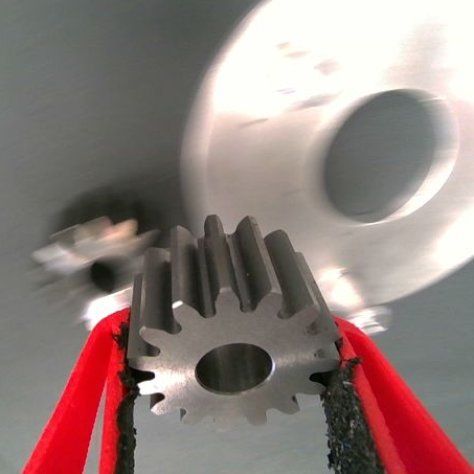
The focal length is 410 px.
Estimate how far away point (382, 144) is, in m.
0.14
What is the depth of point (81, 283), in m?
0.13
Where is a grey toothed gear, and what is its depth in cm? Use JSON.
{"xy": [234, 330], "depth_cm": 7.3}
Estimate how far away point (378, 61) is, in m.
0.13
